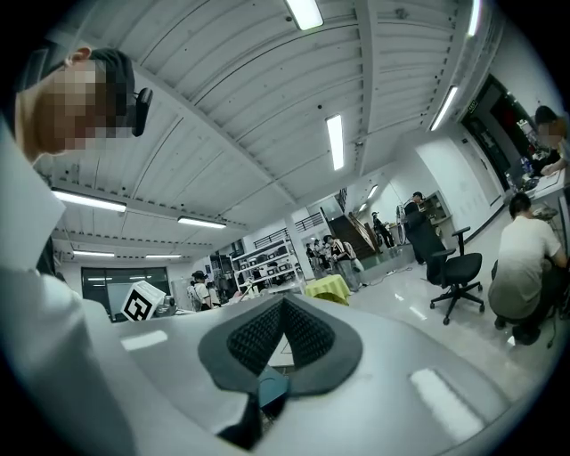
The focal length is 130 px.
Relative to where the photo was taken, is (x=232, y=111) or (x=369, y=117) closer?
(x=232, y=111)

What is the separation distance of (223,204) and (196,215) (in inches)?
27.84

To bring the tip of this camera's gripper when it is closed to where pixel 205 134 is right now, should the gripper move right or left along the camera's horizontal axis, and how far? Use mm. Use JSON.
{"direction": "left", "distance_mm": 1000}

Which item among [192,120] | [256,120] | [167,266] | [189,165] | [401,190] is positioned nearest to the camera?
[192,120]

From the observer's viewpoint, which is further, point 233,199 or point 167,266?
point 167,266

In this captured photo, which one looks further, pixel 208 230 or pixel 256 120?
pixel 208 230

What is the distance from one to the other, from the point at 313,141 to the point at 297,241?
8.203 feet

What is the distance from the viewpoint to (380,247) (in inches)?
172.34

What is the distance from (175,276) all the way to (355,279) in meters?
6.26

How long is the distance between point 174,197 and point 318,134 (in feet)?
9.15

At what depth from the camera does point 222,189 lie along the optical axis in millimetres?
2440

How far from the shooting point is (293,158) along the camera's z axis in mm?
2340

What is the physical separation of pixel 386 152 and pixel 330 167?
5.508 feet

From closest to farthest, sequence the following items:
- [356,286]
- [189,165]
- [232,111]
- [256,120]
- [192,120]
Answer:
[192,120] → [232,111] → [256,120] → [189,165] → [356,286]

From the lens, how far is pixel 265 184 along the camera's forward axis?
9.337 feet

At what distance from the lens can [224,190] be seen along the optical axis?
2.49m

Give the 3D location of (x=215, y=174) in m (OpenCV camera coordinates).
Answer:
(-1.178, -0.908, 2.025)

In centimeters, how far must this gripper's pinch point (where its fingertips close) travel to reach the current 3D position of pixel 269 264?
391.6

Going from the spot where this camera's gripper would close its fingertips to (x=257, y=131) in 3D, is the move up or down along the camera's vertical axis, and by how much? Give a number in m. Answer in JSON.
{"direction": "up", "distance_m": 1.375}

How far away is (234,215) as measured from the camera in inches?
141.48

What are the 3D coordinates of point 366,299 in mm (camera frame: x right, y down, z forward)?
(1494, 1318, 2093)

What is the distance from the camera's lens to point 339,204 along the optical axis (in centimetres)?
510.8

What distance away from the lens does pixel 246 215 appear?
3869 mm

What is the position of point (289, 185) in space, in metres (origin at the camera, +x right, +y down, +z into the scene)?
(0.110, -1.022, 3.150)

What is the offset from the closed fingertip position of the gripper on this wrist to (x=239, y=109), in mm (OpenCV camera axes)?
(-526, -1430, 1105)

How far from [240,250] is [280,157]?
406.9 centimetres

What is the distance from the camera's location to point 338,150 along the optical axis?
6.062 ft
